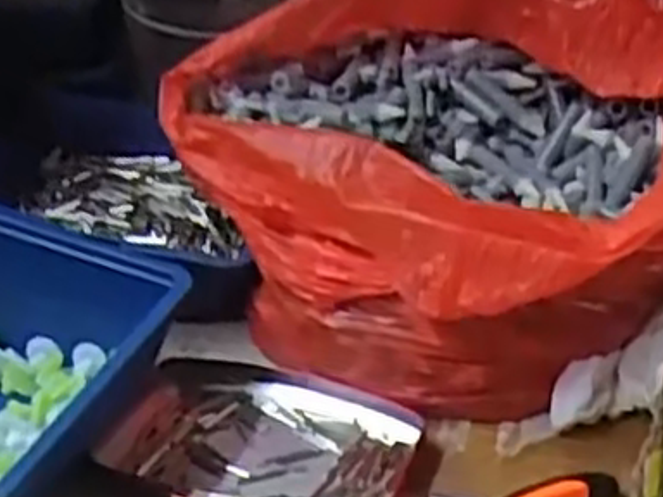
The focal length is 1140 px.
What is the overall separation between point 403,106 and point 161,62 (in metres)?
0.123

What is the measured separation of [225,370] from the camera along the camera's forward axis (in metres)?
0.505

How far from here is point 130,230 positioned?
0.563 meters

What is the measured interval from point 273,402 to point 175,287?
0.069 metres

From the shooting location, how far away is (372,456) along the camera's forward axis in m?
0.470

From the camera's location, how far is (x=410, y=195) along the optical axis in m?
0.443

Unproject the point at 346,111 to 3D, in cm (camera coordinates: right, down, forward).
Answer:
(0.8, -6.6, 55.2)

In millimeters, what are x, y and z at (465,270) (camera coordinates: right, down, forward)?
(51, 8, 435)

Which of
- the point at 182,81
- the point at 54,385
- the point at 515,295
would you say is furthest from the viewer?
the point at 182,81

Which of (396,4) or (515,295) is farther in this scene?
(396,4)

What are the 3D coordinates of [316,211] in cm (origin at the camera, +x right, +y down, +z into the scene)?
(-0.5, -1.5, 46.5)

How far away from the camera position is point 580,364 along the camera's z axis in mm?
477

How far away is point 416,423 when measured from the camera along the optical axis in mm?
479

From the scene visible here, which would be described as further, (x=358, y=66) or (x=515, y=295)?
(x=358, y=66)

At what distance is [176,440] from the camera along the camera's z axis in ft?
1.556

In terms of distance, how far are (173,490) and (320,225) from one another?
121mm

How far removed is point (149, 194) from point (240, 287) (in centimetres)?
7.2

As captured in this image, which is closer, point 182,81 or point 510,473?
point 510,473

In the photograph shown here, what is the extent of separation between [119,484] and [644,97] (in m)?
0.292

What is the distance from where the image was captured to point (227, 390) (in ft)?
1.648

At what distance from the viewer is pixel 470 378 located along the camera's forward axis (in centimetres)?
47.2

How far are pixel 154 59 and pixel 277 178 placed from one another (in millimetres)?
141

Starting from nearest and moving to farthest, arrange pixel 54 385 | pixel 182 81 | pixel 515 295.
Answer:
pixel 515 295 < pixel 54 385 < pixel 182 81
